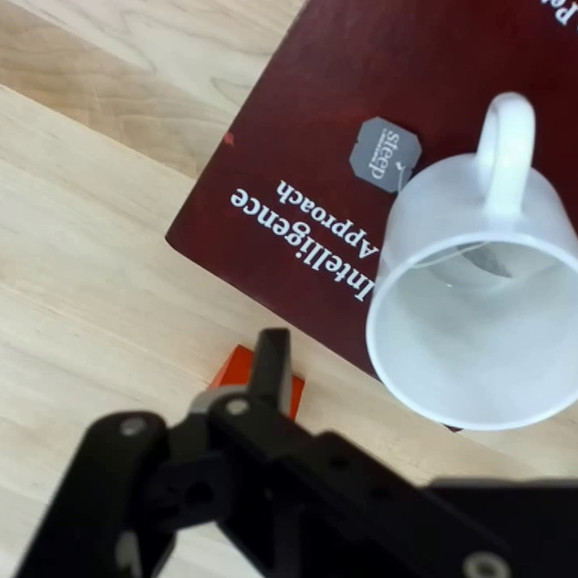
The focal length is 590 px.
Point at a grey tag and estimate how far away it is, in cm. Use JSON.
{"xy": [385, 155], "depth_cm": 25.5}
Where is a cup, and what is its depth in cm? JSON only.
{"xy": [488, 322], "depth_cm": 25.1}
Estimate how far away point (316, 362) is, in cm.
37.0
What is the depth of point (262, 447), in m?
0.101
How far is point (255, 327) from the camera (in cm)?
36.3
